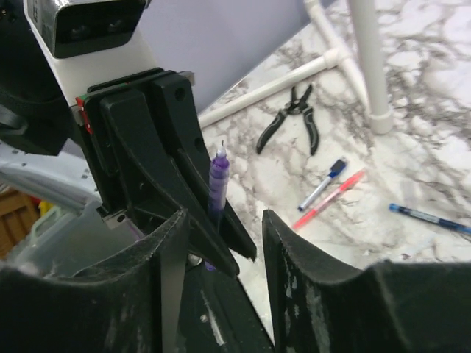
Question: Where's the blue pen located at [339, 165] relative to the claw, left or right?
[a] right [b] left
Answer: a

Question: Along the tool's pointing axis, how far past the tip is the red pen located at [352, 180]?
[a] 64.4 inches [b] 7.9 inches [c] 32.0 inches [d] 15.9 inches
Answer: b

Question: The gripper must shift which way to line up with the red pen located at [352, 180], left or right?
[a] left [b] right
Answer: b

Question: How far does the TCP still need to travel forward to reach the level of the blue pen located at [339, 165]?
[a] 8.9 inches [b] 14.4 inches
Answer: a

